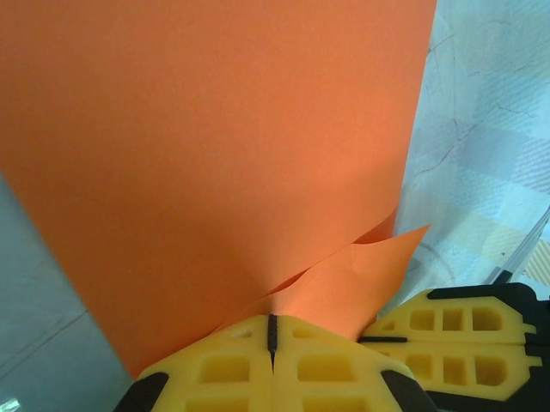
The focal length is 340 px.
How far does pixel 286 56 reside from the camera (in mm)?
61

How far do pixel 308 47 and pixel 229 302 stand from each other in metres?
0.057

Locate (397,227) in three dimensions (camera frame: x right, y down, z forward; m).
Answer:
(0.050, 0.008, 0.131)

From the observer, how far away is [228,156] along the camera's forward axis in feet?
0.201

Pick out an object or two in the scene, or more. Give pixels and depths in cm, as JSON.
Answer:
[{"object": "orange paper", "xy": [215, 154], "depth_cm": 5.9}]

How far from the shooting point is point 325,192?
0.085m

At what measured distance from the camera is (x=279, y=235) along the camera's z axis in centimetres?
8.0

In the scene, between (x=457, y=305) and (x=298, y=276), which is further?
(x=457, y=305)

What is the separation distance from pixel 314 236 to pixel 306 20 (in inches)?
2.00

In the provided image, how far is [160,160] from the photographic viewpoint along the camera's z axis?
53 mm

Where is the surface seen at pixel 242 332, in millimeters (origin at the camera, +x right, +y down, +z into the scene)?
(-6, 29, 79)

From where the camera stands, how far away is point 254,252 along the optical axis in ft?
0.251

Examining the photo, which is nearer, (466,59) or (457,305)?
(466,59)

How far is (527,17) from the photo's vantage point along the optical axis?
13.6 cm

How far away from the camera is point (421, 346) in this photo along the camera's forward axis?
0.435 ft

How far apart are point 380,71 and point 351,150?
0.020 m

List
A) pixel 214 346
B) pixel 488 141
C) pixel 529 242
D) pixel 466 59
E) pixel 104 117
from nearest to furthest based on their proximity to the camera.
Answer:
pixel 104 117
pixel 214 346
pixel 466 59
pixel 488 141
pixel 529 242

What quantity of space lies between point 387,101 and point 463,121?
66 mm
